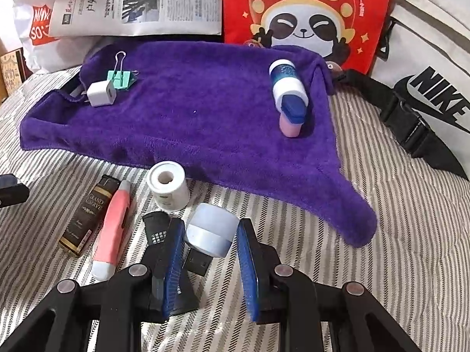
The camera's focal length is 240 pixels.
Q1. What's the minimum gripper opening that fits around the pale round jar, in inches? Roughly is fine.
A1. about 1 in

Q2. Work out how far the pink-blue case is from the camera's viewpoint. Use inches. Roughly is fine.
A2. about 8 in

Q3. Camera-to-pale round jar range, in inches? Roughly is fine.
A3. about 4 in

